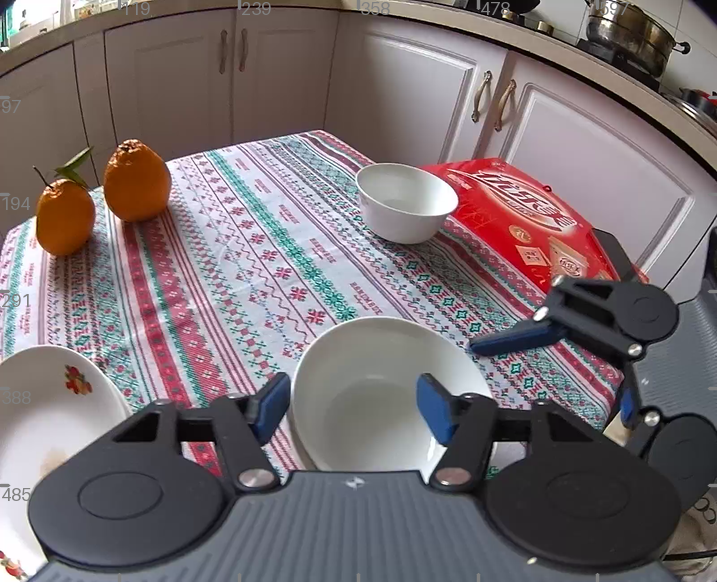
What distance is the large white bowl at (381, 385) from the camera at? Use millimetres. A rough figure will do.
184
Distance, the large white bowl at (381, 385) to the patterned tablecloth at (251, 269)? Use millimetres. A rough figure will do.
176
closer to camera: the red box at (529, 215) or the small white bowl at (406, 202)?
small white bowl
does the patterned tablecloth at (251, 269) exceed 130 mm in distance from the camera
yes
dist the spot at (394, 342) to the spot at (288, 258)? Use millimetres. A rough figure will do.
168
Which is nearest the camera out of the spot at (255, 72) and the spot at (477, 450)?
spot at (477, 450)
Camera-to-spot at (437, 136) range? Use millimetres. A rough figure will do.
828
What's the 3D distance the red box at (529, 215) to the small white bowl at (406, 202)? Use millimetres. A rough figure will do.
249
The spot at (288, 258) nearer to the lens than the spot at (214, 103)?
yes
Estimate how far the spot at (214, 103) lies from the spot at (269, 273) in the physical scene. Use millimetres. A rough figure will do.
864
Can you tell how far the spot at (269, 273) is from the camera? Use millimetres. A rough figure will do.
297
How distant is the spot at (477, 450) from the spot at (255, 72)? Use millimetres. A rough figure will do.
1130
